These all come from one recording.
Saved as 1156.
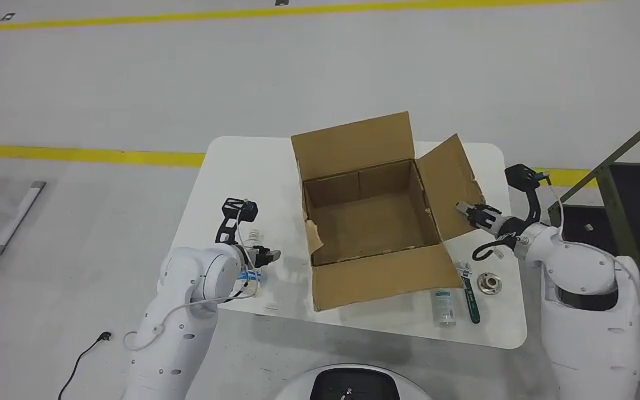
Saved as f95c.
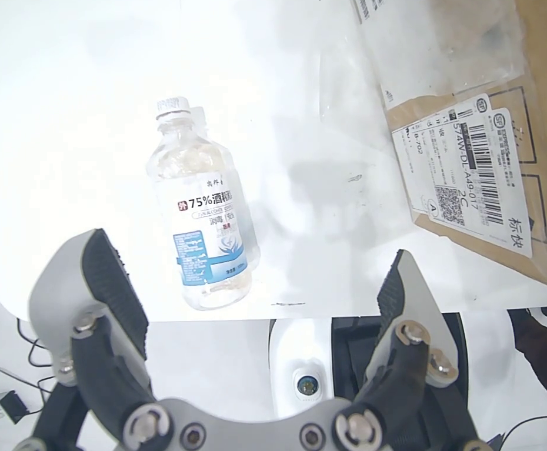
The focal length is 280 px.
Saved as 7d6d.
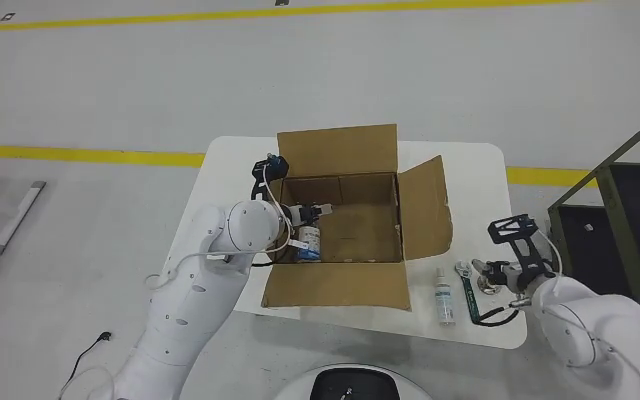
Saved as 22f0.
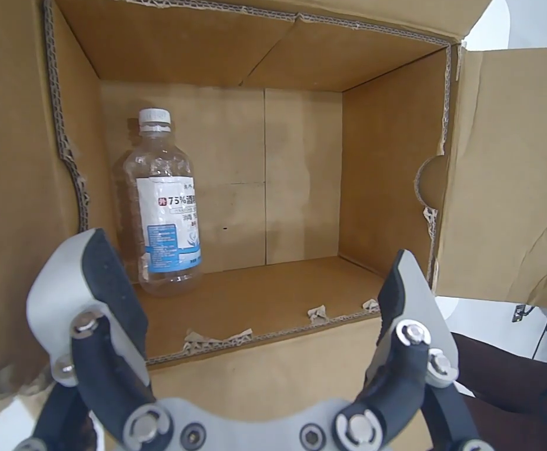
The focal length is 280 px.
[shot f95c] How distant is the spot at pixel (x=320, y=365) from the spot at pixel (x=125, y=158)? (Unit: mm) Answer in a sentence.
My estimate is 592 millimetres.
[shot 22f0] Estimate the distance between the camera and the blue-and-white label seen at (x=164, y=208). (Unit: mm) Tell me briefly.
Approximately 256 millimetres.
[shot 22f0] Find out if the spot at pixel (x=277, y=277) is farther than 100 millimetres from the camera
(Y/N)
Y
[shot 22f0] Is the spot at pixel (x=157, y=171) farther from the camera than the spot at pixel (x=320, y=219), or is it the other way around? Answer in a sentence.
The spot at pixel (x=320, y=219) lies farther out.
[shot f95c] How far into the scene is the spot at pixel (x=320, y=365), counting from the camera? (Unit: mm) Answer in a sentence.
Its depth is about 637 millimetres.
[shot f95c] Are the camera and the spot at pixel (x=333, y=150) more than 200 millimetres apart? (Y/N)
Y
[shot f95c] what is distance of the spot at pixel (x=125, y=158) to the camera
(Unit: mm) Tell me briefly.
Roughly 277 millimetres.
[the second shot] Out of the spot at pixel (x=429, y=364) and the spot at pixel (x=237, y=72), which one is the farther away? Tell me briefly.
the spot at pixel (x=237, y=72)
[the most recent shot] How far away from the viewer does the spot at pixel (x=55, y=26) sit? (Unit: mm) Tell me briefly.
Estimated at 145 millimetres.
